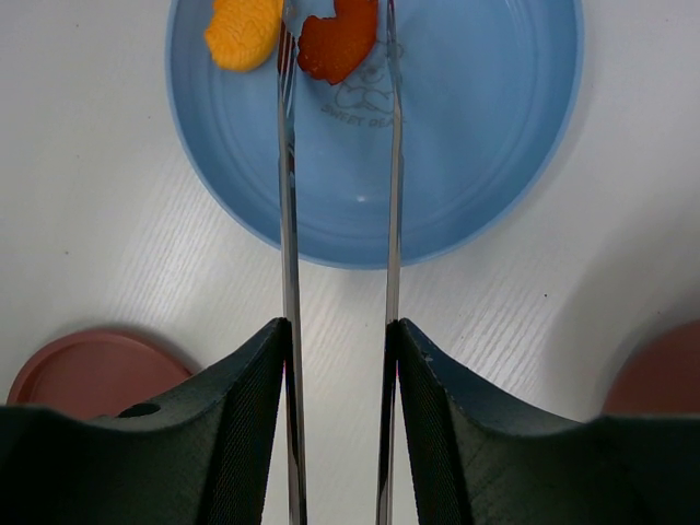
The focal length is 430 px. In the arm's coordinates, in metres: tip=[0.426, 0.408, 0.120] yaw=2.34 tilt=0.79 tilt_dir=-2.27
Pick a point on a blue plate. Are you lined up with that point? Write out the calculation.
Blue plate: pixel (492, 66)
Going straight down, the gripper lands at: (359, 286)
Offset right in the picture ≈ 0.068 m
Offset up in the picture ≈ 0.116 m
Picture right, in the arm's axes = (cos(yaw), sin(yaw)) = (cos(2.34), sin(2.34)) = (-0.696, 0.718)
Picture up, in the arm's axes = (-sin(yaw), cos(yaw)) = (-0.718, -0.696)
Move = offset right × picture right + offset up × picture up = 0.068 × (-0.696, 0.718) + 0.116 × (-0.718, -0.696) = (-0.131, -0.032) m
Goal = tip + move = (0.426, 0.408) + (-0.131, -0.032) = (0.295, 0.376) m
Length of the move = √((-0.131)² + (-0.032)²) = 0.135 m
Lined up (within 0.02 m)? 0.135 ≥ 0.02, so no
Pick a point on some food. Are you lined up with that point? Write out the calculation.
Food: pixel (334, 44)
Going straight down, the gripper lands at: (359, 286)
Offset right in the picture ≈ -0.012 m
Offset up in the picture ≈ 0.124 m
Picture right, in the arm's axes = (cos(yaw), sin(yaw)) = (cos(2.34), sin(2.34)) = (-0.696, 0.718)
Picture up, in the arm's axes = (-sin(yaw), cos(yaw)) = (-0.718, -0.696)
Move = offset right × picture right + offset up × picture up = -0.012 × (-0.696, 0.718) + 0.124 × (-0.718, -0.696) = (-0.081, -0.095) m
Goal = tip + move = (0.426, 0.408) + (-0.081, -0.095) = (0.345, 0.313) m
Length of the move = √((-0.081)² + (-0.095)²) = 0.125 m
Lined up (within 0.02 m)? 0.125 ≥ 0.02, so no
